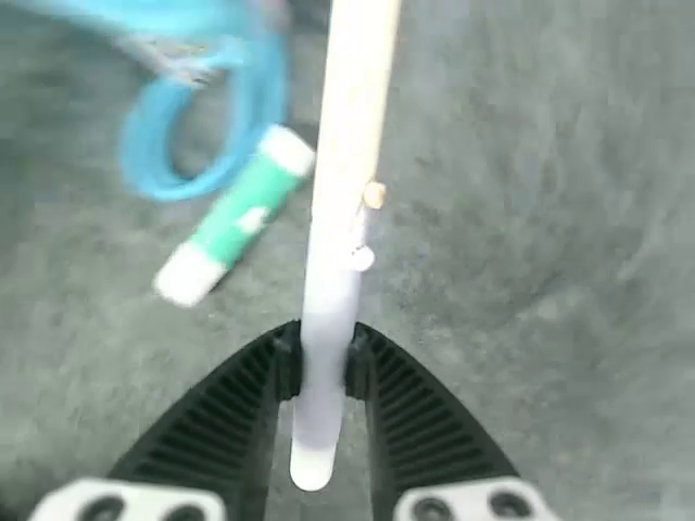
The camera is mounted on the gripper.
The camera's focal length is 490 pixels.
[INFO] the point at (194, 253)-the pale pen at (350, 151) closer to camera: pale pen at (350, 151)
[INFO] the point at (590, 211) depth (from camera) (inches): 9
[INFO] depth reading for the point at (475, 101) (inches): 8
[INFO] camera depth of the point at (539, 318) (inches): 9
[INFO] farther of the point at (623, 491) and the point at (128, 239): point at (623, 491)
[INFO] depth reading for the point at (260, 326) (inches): 9
